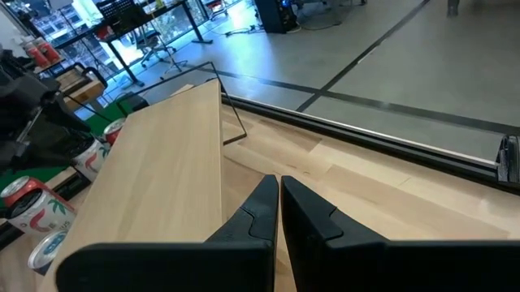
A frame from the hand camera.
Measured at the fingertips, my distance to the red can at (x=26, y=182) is 42.1cm.
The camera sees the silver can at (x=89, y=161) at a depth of 41.6cm.
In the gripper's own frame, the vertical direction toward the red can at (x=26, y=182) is down.
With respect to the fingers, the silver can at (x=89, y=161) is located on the left.
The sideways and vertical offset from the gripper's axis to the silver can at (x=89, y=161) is 27.8cm to the left and 11.8cm down.
